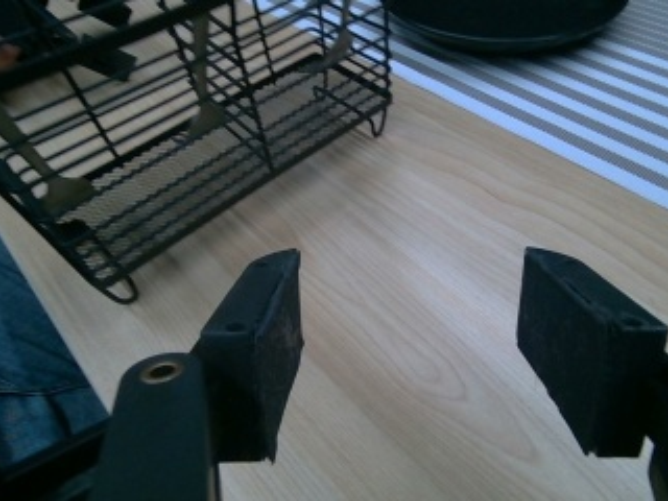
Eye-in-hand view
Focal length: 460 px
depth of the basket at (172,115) 32.5 cm
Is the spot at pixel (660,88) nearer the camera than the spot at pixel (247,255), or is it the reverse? the spot at pixel (247,255)
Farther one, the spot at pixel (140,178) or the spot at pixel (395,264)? the spot at pixel (140,178)
